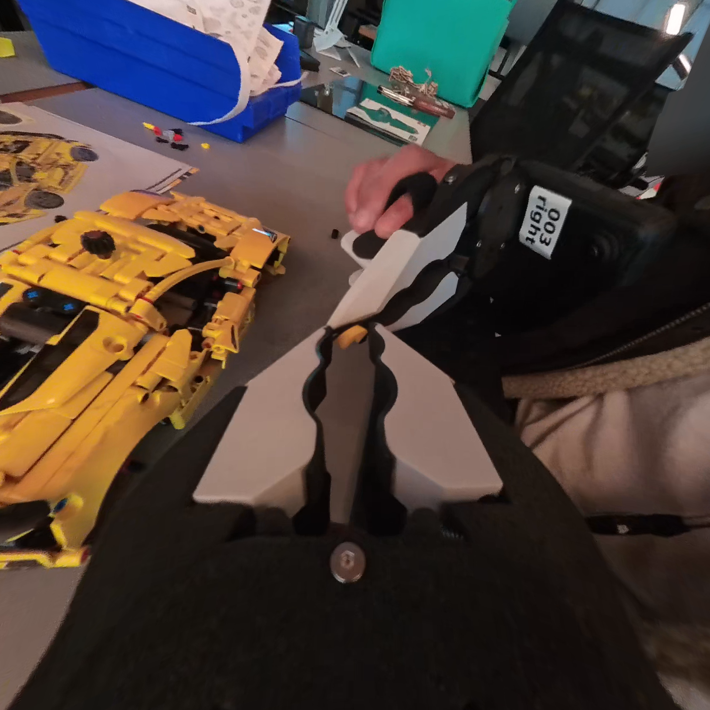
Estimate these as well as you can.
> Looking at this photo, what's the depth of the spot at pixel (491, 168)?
It's about 16.5cm away.
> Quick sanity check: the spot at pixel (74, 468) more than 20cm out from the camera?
no
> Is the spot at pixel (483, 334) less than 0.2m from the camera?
no
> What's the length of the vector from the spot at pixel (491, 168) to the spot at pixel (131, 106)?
About 50.1cm apart.
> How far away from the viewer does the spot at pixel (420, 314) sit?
19.1cm, roughly.
